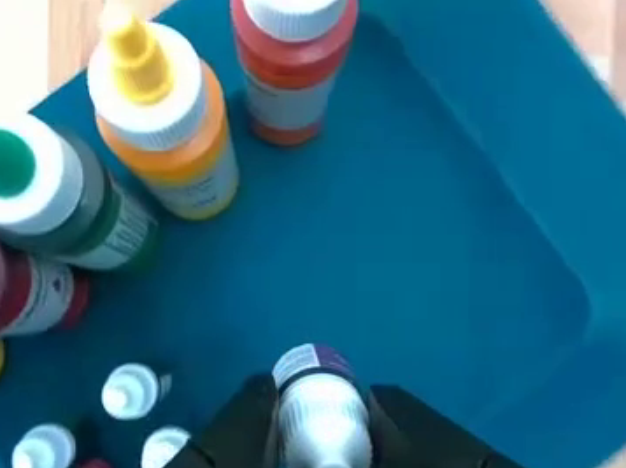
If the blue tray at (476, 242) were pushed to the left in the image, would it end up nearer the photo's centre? Yes.
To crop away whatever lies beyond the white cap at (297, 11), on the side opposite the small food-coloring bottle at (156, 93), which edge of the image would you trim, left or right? Right.
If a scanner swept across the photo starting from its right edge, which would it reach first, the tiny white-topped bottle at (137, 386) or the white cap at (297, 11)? The white cap.
